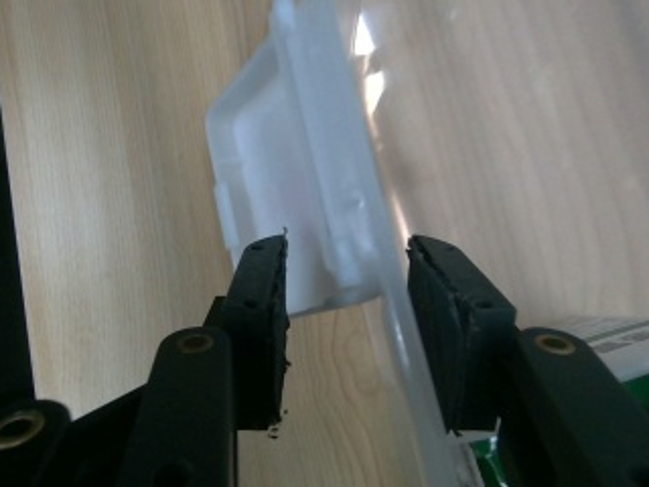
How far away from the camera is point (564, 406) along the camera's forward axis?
5.6 centimetres

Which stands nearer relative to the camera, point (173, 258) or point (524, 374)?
point (524, 374)

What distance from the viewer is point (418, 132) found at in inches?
7.49

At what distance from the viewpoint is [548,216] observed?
0.608 feet

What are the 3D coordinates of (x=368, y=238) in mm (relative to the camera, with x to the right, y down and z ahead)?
(8, -1, 87)

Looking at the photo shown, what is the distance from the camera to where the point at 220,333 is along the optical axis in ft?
0.237

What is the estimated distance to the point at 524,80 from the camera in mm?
195

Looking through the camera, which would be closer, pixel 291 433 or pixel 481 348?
pixel 481 348

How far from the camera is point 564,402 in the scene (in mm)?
57

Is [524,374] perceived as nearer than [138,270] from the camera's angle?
Yes

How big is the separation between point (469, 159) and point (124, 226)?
148 millimetres

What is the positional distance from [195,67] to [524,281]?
16.7 centimetres

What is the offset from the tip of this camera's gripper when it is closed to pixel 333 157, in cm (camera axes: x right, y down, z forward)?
(-0.4, -2.4, -2.4)

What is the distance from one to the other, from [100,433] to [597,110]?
0.217m

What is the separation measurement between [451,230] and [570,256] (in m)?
0.050

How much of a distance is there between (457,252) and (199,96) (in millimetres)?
145

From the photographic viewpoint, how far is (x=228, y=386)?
2.38 inches

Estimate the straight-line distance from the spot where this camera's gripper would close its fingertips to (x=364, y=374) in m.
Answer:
0.078

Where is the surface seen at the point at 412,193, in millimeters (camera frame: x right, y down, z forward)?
(37, -21, 186)

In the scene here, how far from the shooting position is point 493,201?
0.186 meters

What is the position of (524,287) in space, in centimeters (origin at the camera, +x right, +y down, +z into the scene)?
(8.1, 1.8, 18.1)

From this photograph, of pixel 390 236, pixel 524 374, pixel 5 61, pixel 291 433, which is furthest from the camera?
pixel 5 61

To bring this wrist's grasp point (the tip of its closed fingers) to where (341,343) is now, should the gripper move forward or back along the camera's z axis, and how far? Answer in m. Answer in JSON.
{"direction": "forward", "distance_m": 0.064}

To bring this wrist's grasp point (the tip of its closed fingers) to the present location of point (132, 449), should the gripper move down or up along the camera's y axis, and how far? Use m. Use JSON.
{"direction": "down", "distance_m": 0.017}

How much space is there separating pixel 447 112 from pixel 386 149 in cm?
3.1

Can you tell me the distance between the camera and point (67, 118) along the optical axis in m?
0.189

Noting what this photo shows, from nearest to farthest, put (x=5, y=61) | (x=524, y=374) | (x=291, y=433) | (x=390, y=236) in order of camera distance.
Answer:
1. (x=524, y=374)
2. (x=390, y=236)
3. (x=291, y=433)
4. (x=5, y=61)
